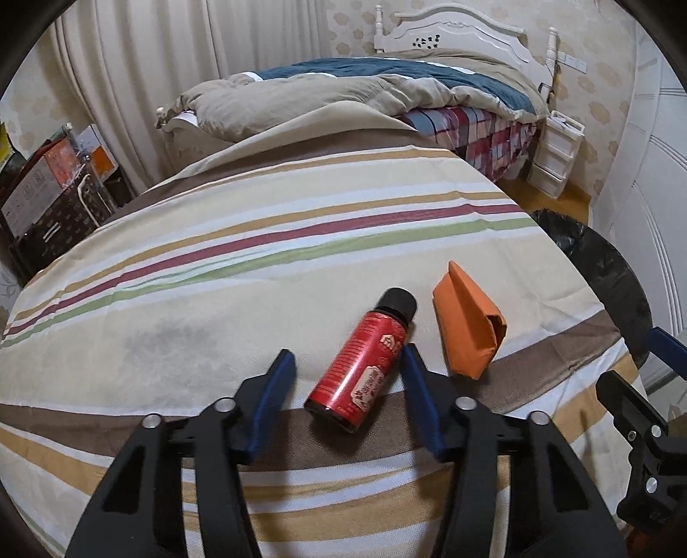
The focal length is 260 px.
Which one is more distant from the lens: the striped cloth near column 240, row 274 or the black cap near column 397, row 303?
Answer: My answer is the striped cloth.
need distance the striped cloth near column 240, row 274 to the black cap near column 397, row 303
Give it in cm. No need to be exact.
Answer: Around 10 centimetres.
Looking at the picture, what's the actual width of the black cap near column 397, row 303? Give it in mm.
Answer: About 18 millimetres.
